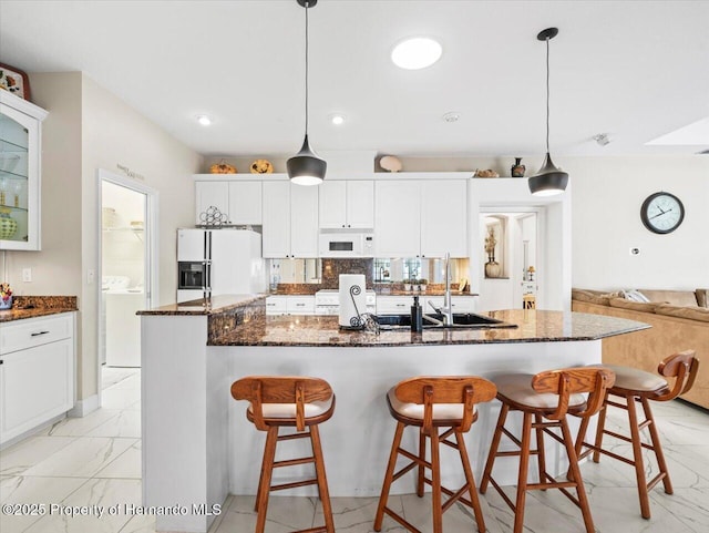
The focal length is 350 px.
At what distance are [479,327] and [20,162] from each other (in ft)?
11.8

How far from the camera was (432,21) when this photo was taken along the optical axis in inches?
85.8

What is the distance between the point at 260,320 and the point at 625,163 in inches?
213

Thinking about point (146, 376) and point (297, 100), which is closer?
point (146, 376)

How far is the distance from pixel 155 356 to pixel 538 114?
152 inches

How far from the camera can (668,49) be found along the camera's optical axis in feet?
8.02

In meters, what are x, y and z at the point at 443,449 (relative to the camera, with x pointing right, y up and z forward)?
(0.49, -1.00, 1.93)

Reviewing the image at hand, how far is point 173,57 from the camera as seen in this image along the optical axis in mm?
2566

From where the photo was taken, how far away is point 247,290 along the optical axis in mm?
4188

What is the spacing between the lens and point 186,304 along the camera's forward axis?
6.47ft

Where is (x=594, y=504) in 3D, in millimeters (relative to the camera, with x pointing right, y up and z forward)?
(1271, -1262, 1870)

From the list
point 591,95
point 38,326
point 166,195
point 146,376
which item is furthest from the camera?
point 166,195

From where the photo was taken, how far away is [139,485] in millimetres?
2016

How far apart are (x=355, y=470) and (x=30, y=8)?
129 inches

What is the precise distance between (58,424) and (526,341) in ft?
11.2

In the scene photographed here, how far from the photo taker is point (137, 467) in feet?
7.19

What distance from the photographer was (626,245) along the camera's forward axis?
193 inches

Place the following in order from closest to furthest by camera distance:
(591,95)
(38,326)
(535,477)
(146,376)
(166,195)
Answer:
(146,376) → (535,477) → (38,326) → (591,95) → (166,195)

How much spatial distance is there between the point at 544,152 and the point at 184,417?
5.01 m

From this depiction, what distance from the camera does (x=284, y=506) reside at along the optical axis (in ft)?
6.01

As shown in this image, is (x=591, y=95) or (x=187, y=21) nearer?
(x=187, y=21)

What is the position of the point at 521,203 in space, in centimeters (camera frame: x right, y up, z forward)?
(221, 84, 468)

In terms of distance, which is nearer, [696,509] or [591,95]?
[696,509]
